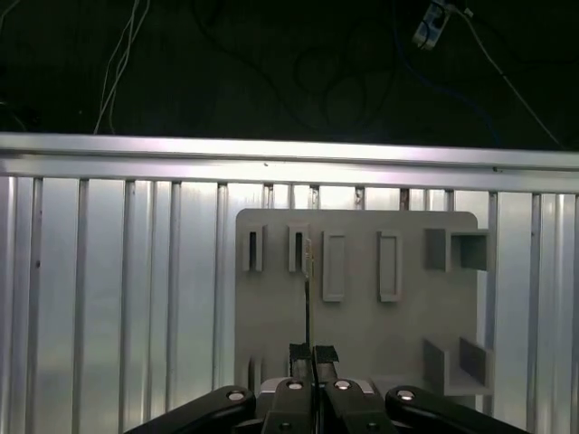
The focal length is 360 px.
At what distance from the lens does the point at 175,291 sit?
308mm

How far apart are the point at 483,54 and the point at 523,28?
0.161 meters

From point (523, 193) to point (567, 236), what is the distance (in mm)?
56

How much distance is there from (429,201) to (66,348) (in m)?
0.339

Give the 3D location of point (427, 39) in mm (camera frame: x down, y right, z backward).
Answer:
(-586, 446, -1135)

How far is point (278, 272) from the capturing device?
302 millimetres

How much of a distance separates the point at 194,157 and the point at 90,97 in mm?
1036

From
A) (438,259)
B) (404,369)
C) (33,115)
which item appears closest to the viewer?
(438,259)

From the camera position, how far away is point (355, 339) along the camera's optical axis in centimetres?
30.3

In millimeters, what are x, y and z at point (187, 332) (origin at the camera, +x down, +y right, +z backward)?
(95, -86, -308)

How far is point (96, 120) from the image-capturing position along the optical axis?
112.1 centimetres

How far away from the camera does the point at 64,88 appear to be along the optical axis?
3.684 feet

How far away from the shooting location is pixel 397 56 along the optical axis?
3.754 feet

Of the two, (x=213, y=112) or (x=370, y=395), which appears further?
(x=213, y=112)

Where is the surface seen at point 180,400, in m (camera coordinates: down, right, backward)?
(0.155, -0.093, -0.308)

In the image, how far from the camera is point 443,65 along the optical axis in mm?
1149

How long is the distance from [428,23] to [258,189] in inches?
44.49

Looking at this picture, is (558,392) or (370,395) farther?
(558,392)

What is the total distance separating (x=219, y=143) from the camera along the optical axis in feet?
1.016

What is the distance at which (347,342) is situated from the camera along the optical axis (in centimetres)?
30.3

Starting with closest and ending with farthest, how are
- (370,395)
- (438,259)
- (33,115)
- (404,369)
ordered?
(370,395)
(438,259)
(404,369)
(33,115)

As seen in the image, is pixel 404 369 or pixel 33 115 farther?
pixel 33 115

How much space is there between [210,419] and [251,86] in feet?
3.763
